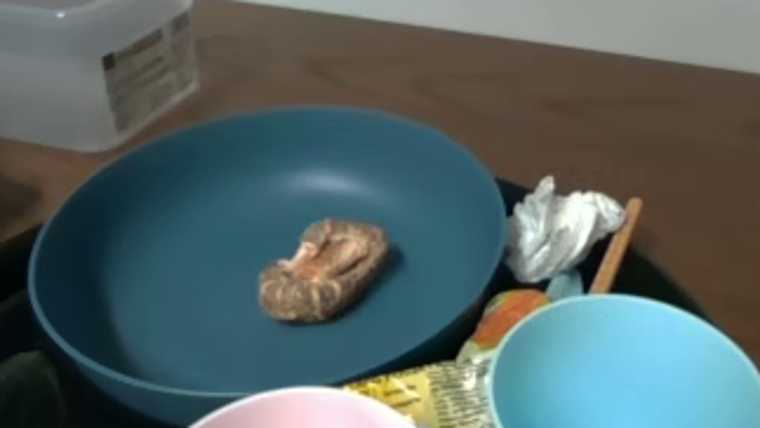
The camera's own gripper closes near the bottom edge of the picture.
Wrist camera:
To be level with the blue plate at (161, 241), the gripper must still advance 25.0 cm.
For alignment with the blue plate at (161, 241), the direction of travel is left.
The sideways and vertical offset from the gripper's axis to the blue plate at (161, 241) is 14.5 cm left and 13.4 cm down.
